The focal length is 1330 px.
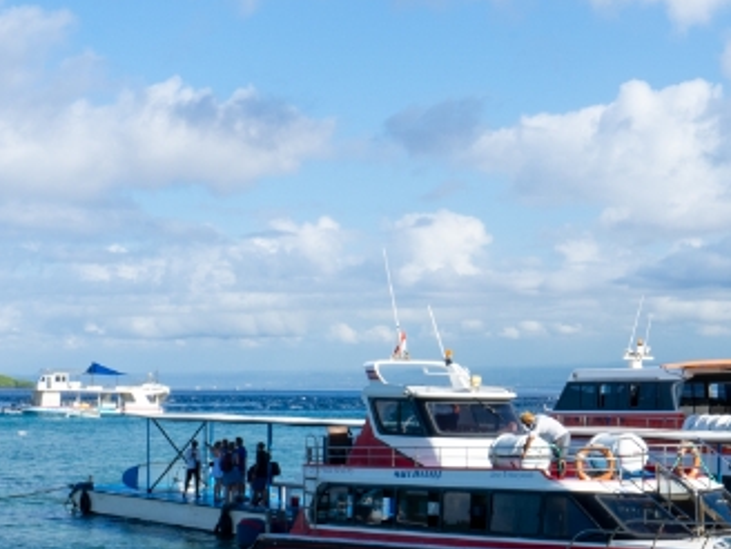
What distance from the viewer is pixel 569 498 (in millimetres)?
21897

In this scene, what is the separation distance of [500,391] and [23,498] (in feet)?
82.4

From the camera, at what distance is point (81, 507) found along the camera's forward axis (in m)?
39.7

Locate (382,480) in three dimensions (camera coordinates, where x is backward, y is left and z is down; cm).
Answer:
(-2542, -32, 401)

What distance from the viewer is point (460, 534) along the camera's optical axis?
23.4 m

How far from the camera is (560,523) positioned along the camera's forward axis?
21.9 m

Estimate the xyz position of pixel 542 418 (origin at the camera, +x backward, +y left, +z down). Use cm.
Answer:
(-2548, -342, 280)

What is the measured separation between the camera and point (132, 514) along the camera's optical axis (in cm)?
3766

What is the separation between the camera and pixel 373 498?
25.7 metres

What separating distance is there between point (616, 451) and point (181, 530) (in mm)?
16102

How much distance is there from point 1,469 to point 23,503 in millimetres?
17098

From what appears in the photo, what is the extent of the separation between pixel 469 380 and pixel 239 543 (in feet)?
21.8

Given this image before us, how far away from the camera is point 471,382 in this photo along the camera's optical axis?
26.7 metres

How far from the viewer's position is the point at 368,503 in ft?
84.6

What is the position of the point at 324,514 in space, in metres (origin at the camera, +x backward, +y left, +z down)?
(-26.40, 0.83, 4.84)

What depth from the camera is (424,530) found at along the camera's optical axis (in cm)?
2415
